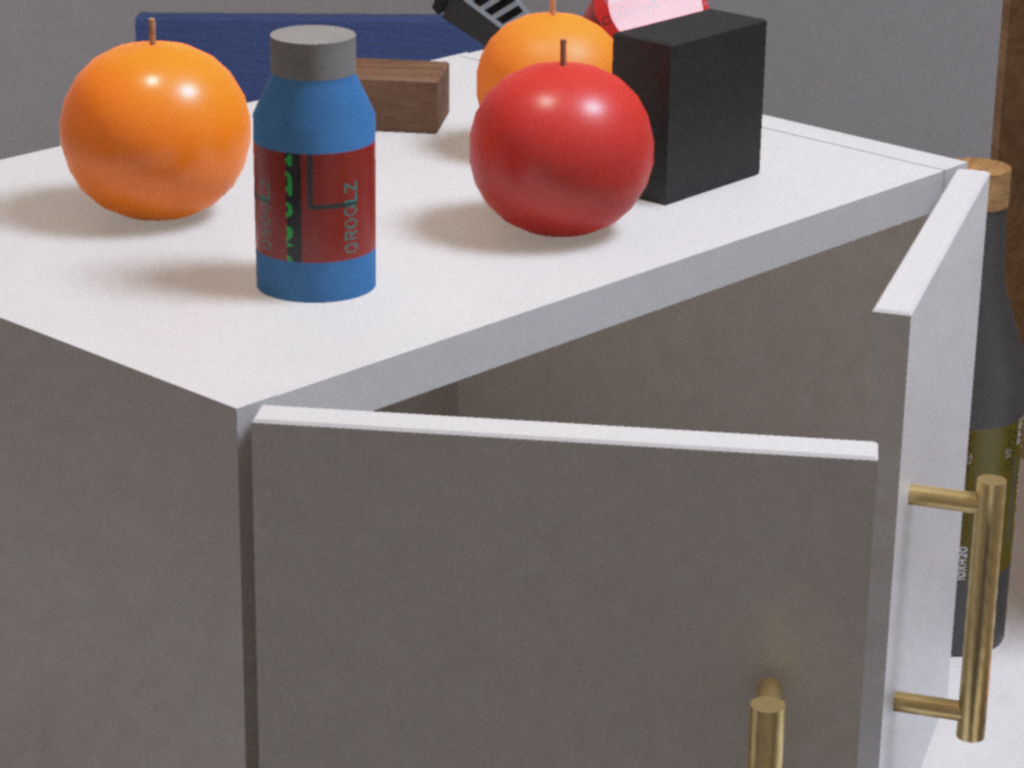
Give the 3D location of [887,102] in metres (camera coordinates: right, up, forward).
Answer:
(0.726, 0.544, 5.020)

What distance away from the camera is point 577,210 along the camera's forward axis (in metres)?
0.972

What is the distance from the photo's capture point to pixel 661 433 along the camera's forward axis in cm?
81.0

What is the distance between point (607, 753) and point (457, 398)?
51.4cm

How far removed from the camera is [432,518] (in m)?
0.820

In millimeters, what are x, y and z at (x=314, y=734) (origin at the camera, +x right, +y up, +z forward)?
(-65, -115, 853)

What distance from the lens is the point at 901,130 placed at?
501.4cm

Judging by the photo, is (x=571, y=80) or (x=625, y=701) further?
(x=571, y=80)

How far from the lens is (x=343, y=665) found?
2.764 feet

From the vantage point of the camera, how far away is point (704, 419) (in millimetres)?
1225

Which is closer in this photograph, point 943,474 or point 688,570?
point 688,570

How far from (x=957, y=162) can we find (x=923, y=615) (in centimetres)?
19.5

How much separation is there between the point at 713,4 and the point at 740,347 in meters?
4.139

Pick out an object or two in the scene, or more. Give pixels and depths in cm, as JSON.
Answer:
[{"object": "box", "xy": [697, 98], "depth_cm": 103.9}]

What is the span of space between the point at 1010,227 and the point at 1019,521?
0.701 ft

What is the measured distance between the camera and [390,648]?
2.750ft

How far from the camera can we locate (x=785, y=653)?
0.821 metres

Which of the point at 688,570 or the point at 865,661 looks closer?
the point at 688,570
